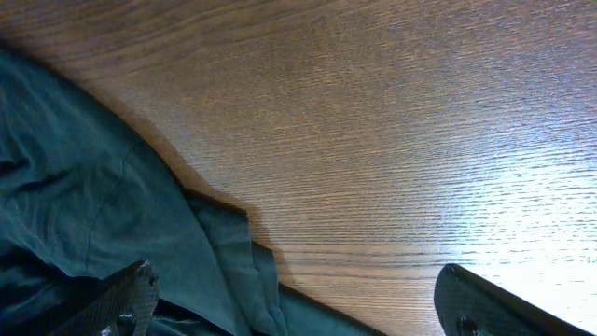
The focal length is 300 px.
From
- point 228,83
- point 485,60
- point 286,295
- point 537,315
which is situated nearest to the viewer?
point 537,315

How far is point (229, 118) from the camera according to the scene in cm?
18.7

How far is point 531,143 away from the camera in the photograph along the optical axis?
152 millimetres

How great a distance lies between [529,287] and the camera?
183mm

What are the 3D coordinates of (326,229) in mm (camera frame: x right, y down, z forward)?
(21, 42, 202)

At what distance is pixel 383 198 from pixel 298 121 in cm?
6.9

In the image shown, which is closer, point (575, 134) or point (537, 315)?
point (537, 315)

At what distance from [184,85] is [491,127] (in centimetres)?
17.4

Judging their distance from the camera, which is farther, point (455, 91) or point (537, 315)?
point (455, 91)

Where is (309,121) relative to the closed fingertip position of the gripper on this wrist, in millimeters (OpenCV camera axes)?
(8, -61, 81)

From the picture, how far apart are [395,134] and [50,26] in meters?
0.23

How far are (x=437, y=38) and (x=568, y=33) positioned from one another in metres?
0.05

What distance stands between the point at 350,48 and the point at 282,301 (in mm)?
187

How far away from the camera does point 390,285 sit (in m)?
0.21

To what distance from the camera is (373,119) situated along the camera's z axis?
0.17 m

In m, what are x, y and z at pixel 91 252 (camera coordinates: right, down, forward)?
(-0.163, 0.068, 0.240)

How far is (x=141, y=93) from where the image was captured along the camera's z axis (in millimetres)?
196

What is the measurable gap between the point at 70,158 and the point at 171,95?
0.10m

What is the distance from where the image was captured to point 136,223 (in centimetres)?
21.9

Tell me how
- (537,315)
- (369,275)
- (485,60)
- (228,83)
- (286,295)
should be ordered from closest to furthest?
(537,315)
(485,60)
(228,83)
(369,275)
(286,295)

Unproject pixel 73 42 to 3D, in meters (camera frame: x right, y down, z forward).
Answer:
(-0.143, -0.080, 0.192)

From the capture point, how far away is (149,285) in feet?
0.30

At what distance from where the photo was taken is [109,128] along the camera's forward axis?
8.07 inches

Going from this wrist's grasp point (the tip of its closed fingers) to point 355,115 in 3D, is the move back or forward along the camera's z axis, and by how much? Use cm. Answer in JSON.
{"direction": "forward", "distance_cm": 7.3}

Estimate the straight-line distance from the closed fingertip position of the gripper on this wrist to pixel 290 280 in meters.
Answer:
0.14

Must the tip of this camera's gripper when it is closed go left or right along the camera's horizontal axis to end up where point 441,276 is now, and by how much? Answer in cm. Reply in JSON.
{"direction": "right", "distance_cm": 4.6}

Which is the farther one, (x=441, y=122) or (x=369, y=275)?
(x=369, y=275)
